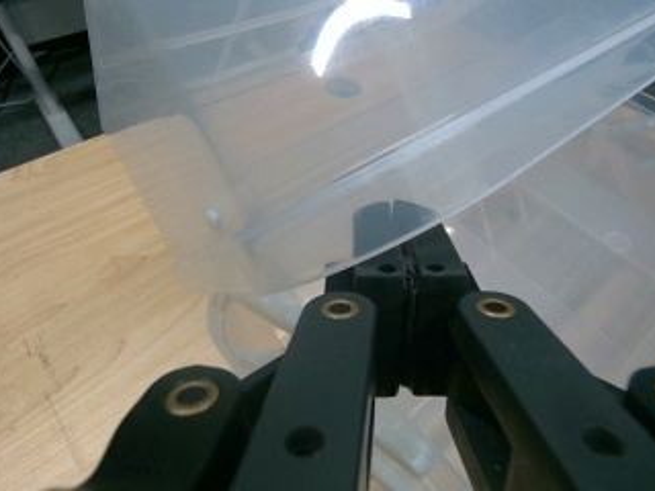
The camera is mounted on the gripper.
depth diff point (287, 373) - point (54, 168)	-0.379 m.
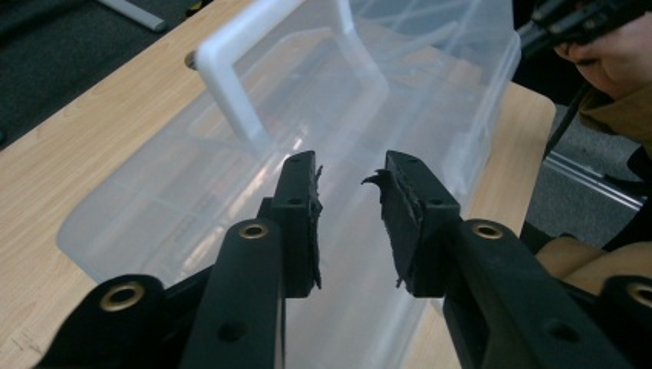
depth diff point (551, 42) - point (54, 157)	-0.130 m.
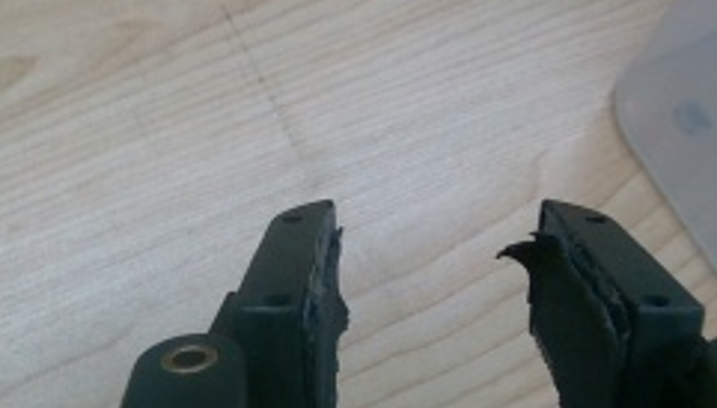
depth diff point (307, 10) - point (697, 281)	0.033 m.
